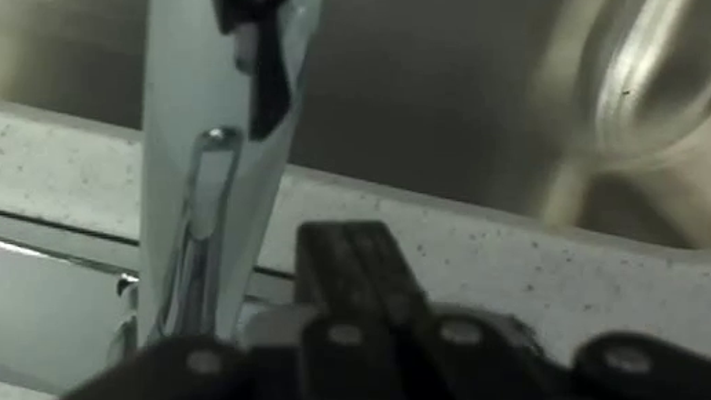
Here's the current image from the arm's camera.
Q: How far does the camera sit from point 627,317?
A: 36.2 cm
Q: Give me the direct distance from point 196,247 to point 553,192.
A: 27.2 cm
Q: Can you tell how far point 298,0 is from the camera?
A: 14.7 cm
